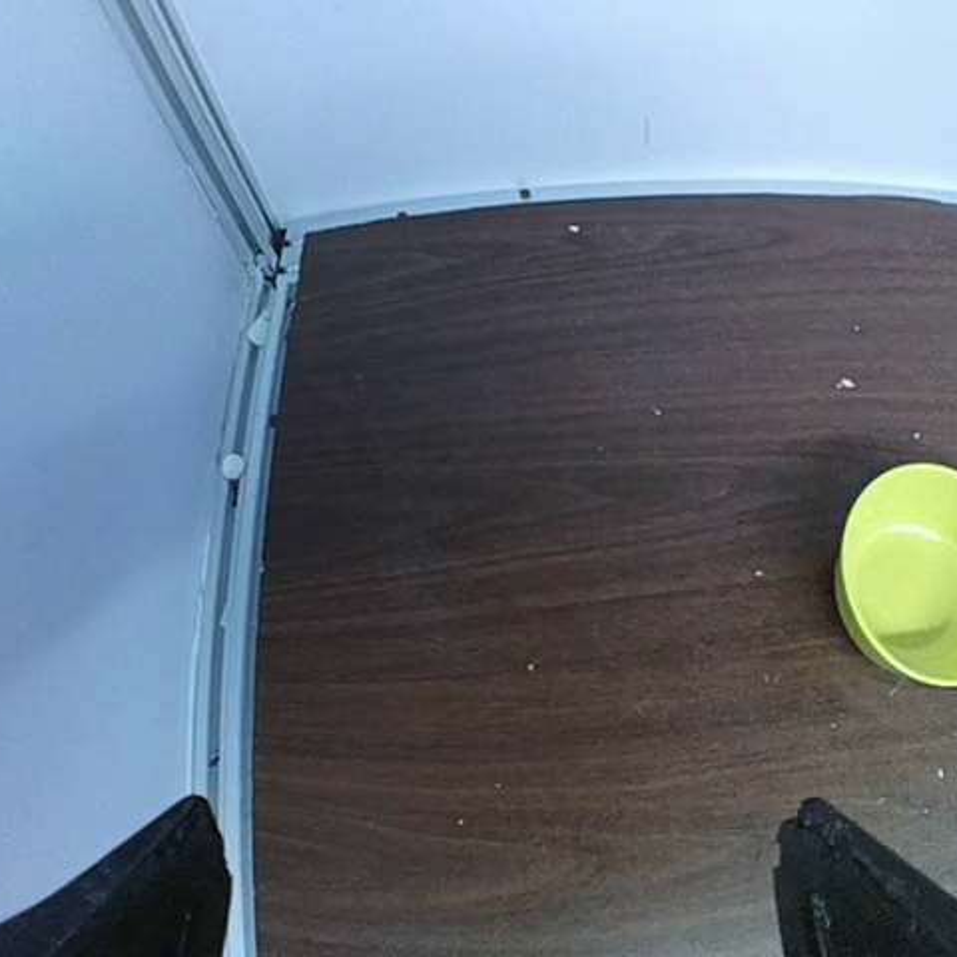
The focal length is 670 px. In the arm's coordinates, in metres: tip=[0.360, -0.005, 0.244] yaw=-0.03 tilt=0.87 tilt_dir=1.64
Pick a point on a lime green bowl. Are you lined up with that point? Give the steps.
Lime green bowl: at (932, 563)
Where the gripper would land, going straight down: (559, 812)
Error right in the picture ≈ 0.209 m
Error up in the picture ≈ 0.111 m
Picture right, in the arm's axes = (cos(yaw), sin(yaw)) = (cos(-0.03), sin(-0.03)) = (1.000, -0.030)
Picture up, in the arm's axes = (-sin(yaw), cos(yaw)) = (0.030, 1.000)
Move = error right × picture right + error up × picture up = 0.209 × (1.000, -0.030) + 0.111 × (0.030, 1.000) = (0.212, 0.105) m
Target = tip + move = (0.360, -0.005) + (0.212, 0.105) = (0.572, 0.100) m
Length of the move = √(0.212² + 0.105²) = 0.237 m
Lined up (within 0.02 m)? 0.237 ≥ 0.02, so no
